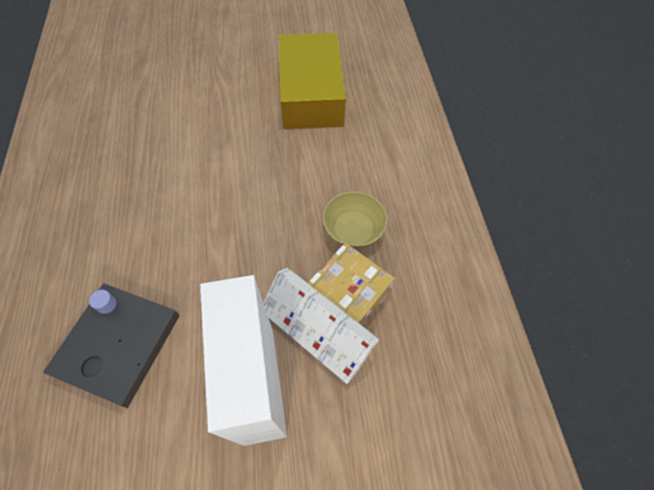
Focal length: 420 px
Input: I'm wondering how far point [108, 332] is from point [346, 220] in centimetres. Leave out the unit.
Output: 41
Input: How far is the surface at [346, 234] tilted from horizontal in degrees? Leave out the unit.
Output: 0
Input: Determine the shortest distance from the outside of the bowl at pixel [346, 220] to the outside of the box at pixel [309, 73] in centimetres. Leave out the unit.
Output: 18
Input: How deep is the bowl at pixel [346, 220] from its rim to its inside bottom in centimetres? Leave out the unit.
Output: 3
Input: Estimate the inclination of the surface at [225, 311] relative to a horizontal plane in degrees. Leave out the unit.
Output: 0
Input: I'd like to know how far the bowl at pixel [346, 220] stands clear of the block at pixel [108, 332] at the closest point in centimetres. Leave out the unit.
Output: 26
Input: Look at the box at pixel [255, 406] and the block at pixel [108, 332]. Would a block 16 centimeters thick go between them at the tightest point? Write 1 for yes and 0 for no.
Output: 0
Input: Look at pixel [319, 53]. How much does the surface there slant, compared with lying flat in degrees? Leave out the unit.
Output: 0
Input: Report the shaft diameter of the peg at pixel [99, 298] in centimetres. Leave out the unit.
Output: 3
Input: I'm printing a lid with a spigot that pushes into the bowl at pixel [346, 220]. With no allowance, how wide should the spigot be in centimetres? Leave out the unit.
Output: 10
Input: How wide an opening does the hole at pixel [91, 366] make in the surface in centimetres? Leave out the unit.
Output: 3
